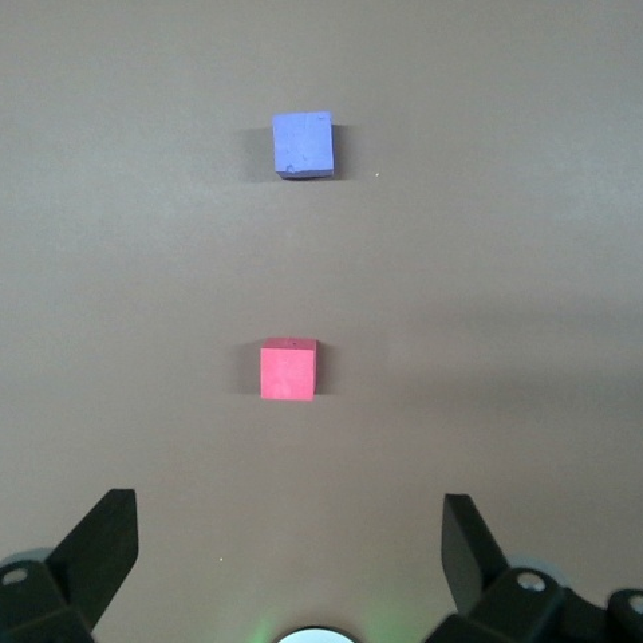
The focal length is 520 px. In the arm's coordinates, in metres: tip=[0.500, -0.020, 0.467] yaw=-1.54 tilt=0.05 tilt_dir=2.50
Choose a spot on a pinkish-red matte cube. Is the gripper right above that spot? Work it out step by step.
Pinkish-red matte cube: at (287, 358)
Spot straight below the gripper: (327, 328)
Error right in the picture: about -0.044 m
Error up in the picture: about -0.025 m
Picture right, in the arm's axes = (cos(yaw), sin(yaw)) = (cos(-1.54), sin(-1.54)) = (0.031, -1.000)
Picture up, in the arm's axes = (-sin(yaw), cos(yaw)) = (1.000, 0.031)
Move = error right * picture right + error up * picture up = -0.044 * (0.031, -1.000) + (-0.025) * (1.000, 0.031) = (-0.026, 0.043) m
New position = tip + move = (0.500, -0.020) + (-0.026, 0.043) = (0.474, 0.023) m
Distance to move = sqrt((-0.026)^2 + 0.043^2) = 0.050 m
Lined up (within 0.02 m)? 0.050 >= 0.02, so no
